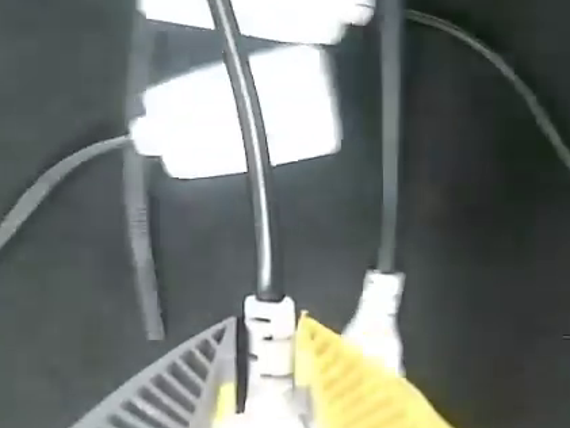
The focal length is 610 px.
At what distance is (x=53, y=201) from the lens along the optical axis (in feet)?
0.674

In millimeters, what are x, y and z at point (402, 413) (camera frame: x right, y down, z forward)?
(19, 33, 100)

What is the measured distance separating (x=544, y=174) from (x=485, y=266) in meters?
0.035

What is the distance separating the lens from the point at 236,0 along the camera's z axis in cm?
15.6

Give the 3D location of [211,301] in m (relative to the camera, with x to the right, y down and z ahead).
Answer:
(-0.026, 0.031, 0.216)

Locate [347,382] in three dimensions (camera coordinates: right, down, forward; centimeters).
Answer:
(1.1, 3.1, 11.1)

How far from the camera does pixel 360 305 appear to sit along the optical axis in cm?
21.4

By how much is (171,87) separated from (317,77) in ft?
0.136

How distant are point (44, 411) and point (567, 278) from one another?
197 millimetres

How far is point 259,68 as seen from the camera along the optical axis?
16.8 cm

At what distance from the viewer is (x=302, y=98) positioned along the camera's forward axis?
16.9 cm

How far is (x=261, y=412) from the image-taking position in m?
0.125

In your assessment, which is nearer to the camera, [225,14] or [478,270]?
[225,14]

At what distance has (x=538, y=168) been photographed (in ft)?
0.644

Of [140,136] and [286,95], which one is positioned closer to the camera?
[286,95]

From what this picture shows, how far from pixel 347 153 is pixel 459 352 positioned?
0.084 meters

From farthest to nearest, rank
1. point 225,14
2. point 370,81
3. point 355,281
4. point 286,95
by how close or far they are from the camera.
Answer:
point 355,281 → point 370,81 → point 286,95 → point 225,14

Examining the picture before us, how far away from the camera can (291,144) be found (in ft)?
0.570

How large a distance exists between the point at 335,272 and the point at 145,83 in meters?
0.087

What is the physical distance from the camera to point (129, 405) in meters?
0.098

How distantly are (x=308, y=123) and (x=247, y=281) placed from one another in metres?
0.066

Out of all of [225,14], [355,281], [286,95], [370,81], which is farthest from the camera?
[355,281]

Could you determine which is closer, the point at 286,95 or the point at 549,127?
the point at 286,95
